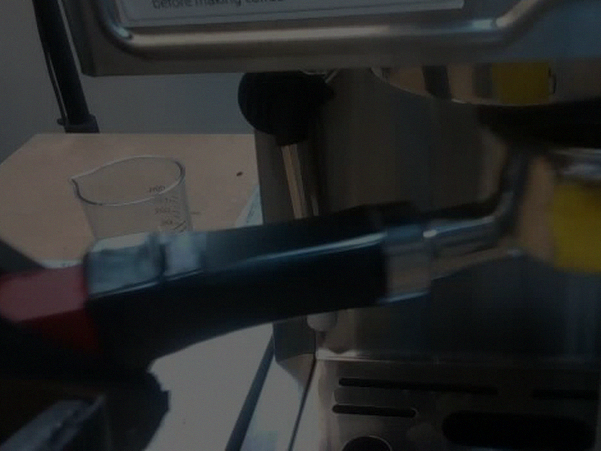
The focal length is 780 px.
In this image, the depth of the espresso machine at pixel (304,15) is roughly 15.8 cm.
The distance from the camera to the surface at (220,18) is 16.2 cm.
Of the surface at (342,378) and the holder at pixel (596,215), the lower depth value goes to the holder at pixel (596,215).
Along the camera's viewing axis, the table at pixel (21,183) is 67.2 cm out.
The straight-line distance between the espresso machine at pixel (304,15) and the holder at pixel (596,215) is 8.2 cm.
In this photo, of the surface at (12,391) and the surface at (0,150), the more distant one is the surface at (0,150).
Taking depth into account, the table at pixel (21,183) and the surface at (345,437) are 46.3 cm apart.
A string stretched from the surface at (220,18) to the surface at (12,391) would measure 9.3 cm.
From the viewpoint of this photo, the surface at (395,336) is 33.4 cm away.
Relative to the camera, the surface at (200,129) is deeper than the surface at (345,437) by 89.1 cm.
